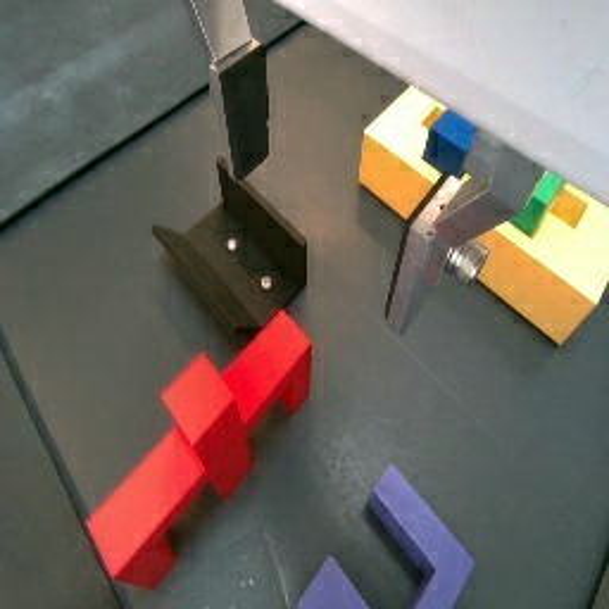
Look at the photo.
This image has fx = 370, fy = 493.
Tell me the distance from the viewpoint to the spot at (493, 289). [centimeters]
Maybe 34.9 centimeters.

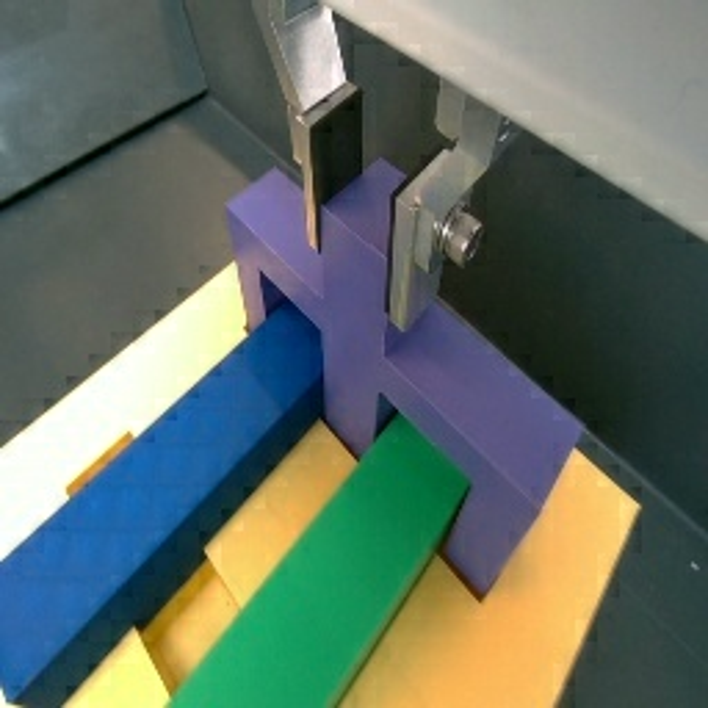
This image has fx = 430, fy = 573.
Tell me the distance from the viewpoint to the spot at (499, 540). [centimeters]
Maybe 15.3 centimeters.

